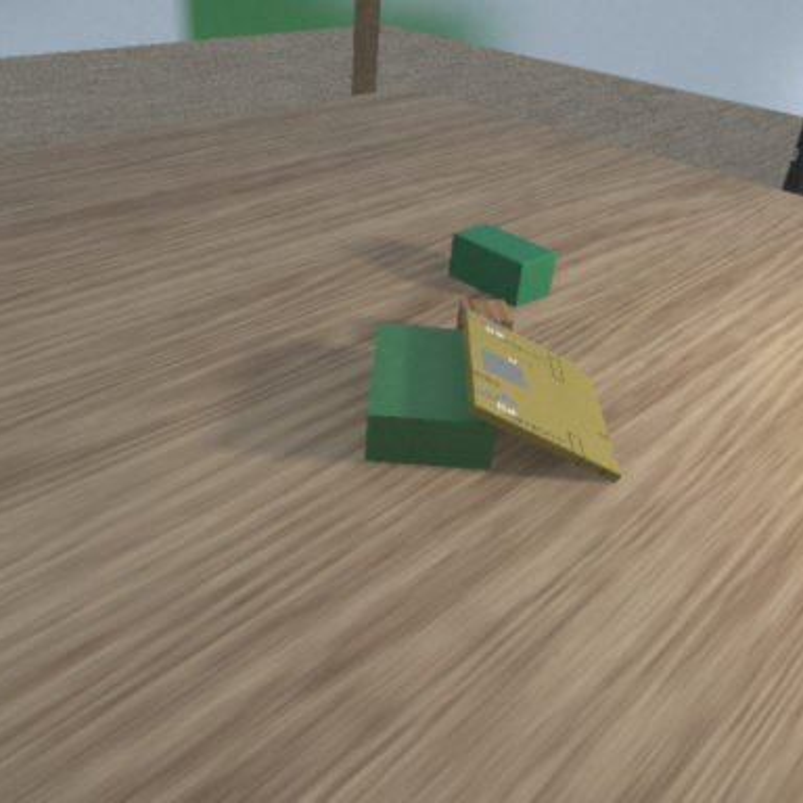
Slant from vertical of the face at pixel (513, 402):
66°
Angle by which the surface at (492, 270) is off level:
90°
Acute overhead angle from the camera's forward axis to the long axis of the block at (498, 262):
45°
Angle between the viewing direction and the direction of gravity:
57°
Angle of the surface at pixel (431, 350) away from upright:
90°
